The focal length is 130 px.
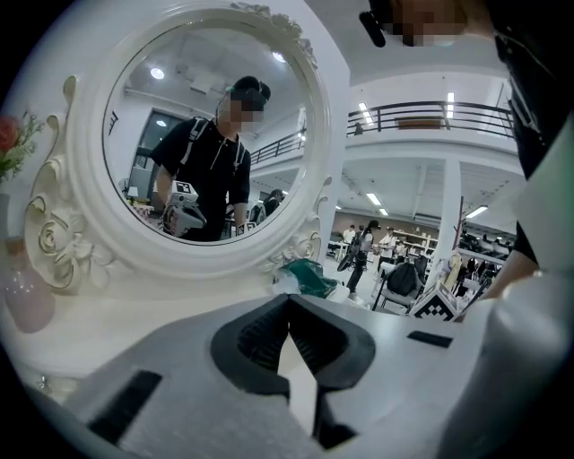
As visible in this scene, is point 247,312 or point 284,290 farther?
point 284,290

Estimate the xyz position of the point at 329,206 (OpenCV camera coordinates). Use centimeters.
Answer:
(15.3, -7.9, 47.2)

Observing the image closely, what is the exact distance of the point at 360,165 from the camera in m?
2.585

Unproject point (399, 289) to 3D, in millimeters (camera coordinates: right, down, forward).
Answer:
(1370, 741, 1293)

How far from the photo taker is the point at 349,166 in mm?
2785

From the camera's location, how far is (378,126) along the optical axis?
6.668 feet

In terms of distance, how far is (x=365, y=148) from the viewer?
7.122ft

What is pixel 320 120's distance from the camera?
1.108 ft

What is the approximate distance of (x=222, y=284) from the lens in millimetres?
232

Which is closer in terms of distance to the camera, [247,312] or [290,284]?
[247,312]

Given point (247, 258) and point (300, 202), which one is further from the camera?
point (300, 202)

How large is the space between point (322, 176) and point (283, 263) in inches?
10.24

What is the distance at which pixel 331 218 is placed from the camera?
1.704ft

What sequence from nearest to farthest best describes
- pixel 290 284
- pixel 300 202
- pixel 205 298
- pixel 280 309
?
pixel 280 309, pixel 205 298, pixel 290 284, pixel 300 202

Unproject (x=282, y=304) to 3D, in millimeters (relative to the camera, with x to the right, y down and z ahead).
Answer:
(-4, 54, 88)

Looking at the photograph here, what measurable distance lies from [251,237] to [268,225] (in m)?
0.050

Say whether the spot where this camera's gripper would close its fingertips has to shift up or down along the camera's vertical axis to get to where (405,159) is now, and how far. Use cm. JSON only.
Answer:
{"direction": "up", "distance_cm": 122.4}

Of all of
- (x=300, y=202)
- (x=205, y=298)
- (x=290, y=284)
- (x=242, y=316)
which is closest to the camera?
(x=242, y=316)

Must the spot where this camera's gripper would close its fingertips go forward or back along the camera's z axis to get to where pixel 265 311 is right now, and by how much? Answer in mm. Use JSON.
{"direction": "back", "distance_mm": 36}

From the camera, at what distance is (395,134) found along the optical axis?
5.534 feet

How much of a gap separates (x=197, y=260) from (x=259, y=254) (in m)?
0.116

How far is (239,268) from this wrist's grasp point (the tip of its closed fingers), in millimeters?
166

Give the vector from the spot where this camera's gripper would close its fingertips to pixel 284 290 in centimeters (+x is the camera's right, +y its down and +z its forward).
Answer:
(-1.3, 7.9, 16.2)

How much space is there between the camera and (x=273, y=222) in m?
0.308

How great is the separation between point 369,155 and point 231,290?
2.916 meters

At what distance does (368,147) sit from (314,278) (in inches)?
113.98
